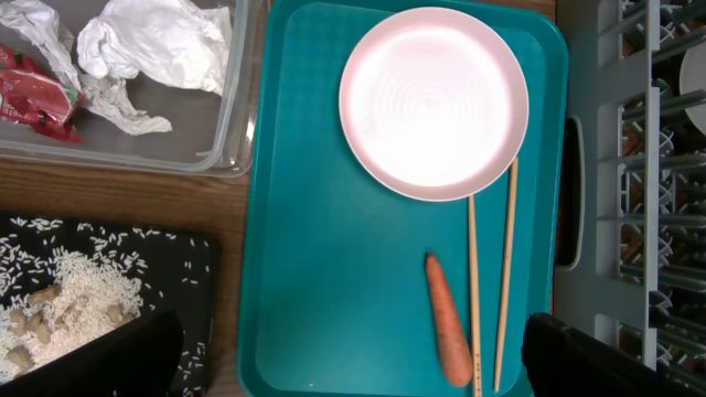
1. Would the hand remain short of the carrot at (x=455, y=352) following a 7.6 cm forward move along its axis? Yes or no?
Yes
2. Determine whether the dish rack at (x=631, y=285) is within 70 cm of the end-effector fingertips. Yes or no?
Yes
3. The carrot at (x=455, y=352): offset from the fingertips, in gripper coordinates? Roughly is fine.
Right: 10 cm / down: 20 cm / forward: 17 cm
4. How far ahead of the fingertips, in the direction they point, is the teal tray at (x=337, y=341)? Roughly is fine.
18 cm
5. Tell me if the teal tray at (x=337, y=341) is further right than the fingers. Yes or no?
No
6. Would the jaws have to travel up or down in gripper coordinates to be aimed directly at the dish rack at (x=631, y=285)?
Down
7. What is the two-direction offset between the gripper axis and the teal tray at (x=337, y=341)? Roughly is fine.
Left: 2 cm / down: 21 cm
